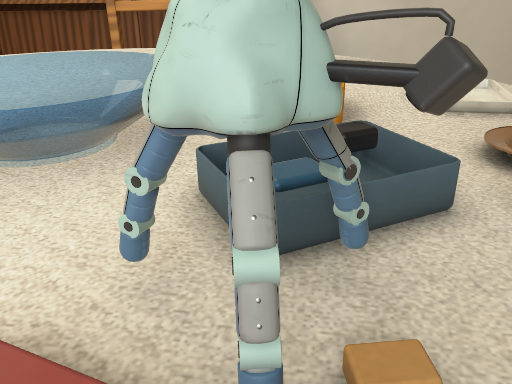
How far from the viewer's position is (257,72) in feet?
0.594

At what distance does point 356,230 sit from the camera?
29.8cm

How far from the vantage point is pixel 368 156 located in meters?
0.502

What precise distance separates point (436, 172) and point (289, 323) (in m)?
0.185

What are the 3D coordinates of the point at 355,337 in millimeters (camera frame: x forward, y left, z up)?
(266, -56, -82)

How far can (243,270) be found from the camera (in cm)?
17.7

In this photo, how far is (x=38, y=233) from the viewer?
38.2 cm

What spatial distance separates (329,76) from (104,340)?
19.1 cm

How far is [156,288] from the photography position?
0.312 metres

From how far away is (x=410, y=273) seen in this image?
322mm

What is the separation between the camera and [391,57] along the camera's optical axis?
126.23 inches

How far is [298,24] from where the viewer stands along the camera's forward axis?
189mm

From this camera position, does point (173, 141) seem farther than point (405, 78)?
Yes

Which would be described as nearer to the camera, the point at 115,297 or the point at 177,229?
the point at 115,297

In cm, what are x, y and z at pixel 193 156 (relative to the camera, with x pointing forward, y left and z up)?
(53.9, 7.1, 4.1)

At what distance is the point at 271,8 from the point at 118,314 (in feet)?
0.662

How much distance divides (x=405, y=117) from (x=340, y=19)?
508 millimetres

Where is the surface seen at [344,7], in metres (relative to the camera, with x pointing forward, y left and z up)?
(3.132, -0.588, 1.227)

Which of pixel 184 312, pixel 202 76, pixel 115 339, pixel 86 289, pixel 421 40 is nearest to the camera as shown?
pixel 202 76

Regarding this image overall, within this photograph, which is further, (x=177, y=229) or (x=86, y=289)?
(x=177, y=229)

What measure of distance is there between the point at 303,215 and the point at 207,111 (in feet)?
0.551

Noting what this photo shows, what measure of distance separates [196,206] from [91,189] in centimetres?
11.5

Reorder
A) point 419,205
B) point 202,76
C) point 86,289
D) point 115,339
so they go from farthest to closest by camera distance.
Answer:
1. point 419,205
2. point 86,289
3. point 115,339
4. point 202,76
